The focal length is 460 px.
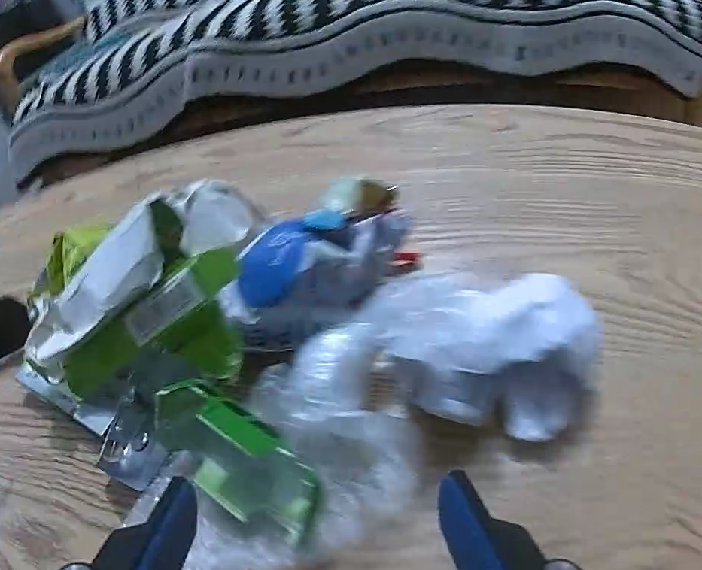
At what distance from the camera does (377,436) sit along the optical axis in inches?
6.39

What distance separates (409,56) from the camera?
0.79 meters

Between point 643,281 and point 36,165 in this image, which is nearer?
point 643,281

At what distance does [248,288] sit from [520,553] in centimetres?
15.3

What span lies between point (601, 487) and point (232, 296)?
0.577 ft

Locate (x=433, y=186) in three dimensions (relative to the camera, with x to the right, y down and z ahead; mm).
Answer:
(54, -66, 299)

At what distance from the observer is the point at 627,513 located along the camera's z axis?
140 millimetres

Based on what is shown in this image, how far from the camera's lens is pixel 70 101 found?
2.801 feet

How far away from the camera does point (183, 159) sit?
0.41m

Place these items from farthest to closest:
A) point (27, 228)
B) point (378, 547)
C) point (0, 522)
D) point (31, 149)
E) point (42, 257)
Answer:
point (31, 149) > point (27, 228) > point (42, 257) > point (0, 522) > point (378, 547)

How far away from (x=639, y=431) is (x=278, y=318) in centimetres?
16.5

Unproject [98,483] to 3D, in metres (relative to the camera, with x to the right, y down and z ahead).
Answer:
(-0.127, 0.095, 0.190)

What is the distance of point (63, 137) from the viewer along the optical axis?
0.90 meters

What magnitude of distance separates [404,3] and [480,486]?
820 millimetres

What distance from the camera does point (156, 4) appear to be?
1118mm

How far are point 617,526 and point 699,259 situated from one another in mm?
173

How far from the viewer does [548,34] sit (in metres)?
0.71

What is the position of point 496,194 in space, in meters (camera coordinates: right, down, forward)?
(0.093, -0.060, 0.282)

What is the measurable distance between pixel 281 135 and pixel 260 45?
0.52 meters

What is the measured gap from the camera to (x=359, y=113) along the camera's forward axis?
396 millimetres

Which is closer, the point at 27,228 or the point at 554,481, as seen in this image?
the point at 554,481

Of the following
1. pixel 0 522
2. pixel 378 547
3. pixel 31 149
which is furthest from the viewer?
pixel 31 149

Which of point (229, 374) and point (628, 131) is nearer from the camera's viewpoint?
point (229, 374)
